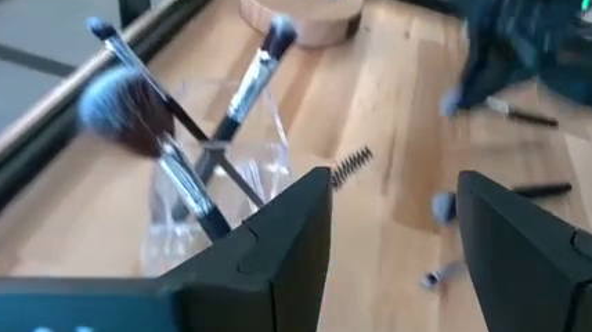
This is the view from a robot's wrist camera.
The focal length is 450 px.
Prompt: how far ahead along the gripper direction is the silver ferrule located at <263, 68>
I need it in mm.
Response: 180 mm

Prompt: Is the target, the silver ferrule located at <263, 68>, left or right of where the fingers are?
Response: Left

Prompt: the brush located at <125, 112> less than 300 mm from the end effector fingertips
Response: Yes

